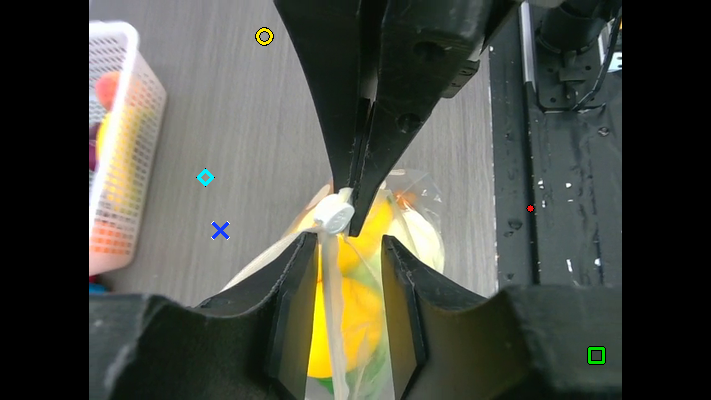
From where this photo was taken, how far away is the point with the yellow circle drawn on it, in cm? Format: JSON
{"result_cm": 50.5}
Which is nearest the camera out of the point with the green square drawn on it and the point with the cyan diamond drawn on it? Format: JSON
{"result": "point with the green square drawn on it"}
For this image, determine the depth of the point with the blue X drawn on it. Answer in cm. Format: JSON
{"result_cm": 43.6}
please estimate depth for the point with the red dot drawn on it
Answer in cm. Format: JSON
{"result_cm": 37.3}
